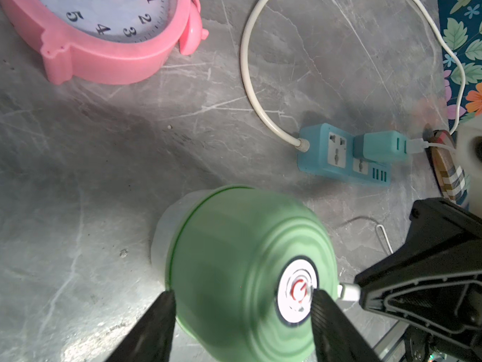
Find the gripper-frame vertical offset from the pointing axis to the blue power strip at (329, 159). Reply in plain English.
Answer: The up/down move of the end effector in its own frame that lines it up with the blue power strip at (329, 159) is 0.9 inches down.
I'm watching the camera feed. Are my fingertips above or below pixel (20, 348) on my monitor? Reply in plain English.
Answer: The fingertips appear above pixel (20, 348) in the photo.
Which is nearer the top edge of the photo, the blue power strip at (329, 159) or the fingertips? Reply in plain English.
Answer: The blue power strip at (329, 159) is closer to the top edge than the fingertips.
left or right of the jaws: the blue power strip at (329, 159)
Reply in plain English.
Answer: With respect to the fingers, the blue power strip at (329, 159) is located on the right.
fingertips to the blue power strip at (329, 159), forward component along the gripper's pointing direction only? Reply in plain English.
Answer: Along where the gripper points, the separation between its tips and the blue power strip at (329, 159) is 6.9 inches.
